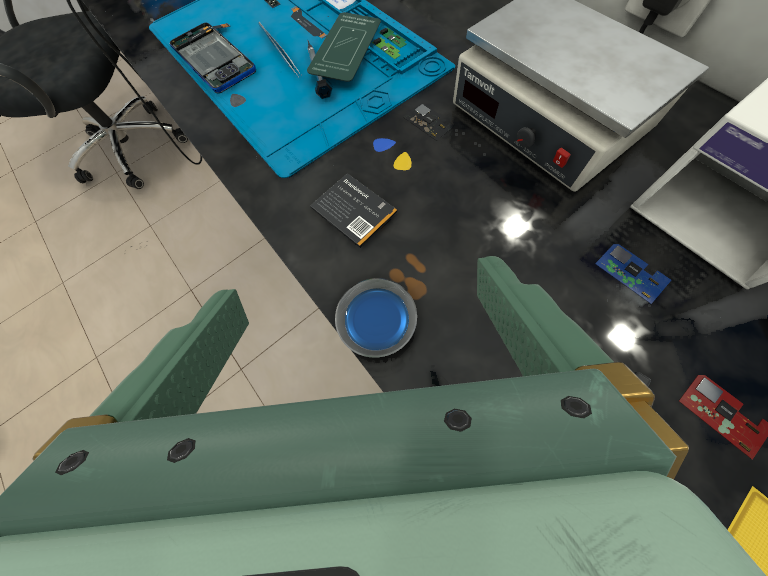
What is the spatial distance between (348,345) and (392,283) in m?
0.075

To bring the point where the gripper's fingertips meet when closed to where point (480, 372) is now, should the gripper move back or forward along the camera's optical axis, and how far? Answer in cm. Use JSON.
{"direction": "forward", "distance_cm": 15.4}

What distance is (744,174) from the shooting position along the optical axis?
26.0 cm

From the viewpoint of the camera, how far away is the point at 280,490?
50mm

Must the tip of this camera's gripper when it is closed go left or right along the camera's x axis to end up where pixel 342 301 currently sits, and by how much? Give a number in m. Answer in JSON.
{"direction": "left", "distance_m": 0.029}

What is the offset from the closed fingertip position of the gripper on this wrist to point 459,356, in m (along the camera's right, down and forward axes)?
(0.085, 0.065, 0.161)

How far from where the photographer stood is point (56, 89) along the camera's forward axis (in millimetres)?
1080

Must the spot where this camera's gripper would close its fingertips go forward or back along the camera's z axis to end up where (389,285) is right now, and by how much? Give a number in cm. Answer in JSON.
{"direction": "forward", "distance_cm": 17.6}

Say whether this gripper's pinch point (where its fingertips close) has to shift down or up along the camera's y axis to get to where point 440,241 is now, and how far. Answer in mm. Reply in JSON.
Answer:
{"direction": "up", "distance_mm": 54}

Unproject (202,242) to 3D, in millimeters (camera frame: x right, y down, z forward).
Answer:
(-756, -190, 1346)

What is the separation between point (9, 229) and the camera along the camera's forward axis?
1.448 metres

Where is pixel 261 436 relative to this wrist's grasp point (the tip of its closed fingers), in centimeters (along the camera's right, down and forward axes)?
(-1.1, 2.5, -9.3)

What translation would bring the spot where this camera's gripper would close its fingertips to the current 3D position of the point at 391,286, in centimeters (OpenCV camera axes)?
(2.0, -0.3, 17.6)

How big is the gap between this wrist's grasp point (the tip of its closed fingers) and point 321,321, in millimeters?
1056

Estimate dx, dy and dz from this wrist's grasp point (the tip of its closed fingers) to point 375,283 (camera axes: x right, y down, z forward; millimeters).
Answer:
(3, -6, 178)

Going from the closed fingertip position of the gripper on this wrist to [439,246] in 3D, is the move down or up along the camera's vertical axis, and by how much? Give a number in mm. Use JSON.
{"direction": "up", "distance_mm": 48}

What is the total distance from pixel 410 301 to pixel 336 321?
75mm

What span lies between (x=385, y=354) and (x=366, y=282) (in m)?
0.076

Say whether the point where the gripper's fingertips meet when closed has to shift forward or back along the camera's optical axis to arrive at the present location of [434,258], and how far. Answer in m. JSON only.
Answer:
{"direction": "forward", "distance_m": 0.202}

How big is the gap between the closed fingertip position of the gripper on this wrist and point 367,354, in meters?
0.159
